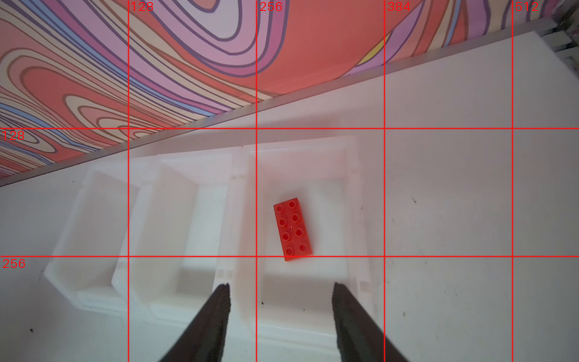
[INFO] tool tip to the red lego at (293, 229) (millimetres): 140
